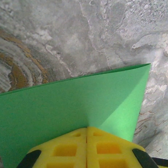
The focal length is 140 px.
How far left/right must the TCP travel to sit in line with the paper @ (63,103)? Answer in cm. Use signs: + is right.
-1.1
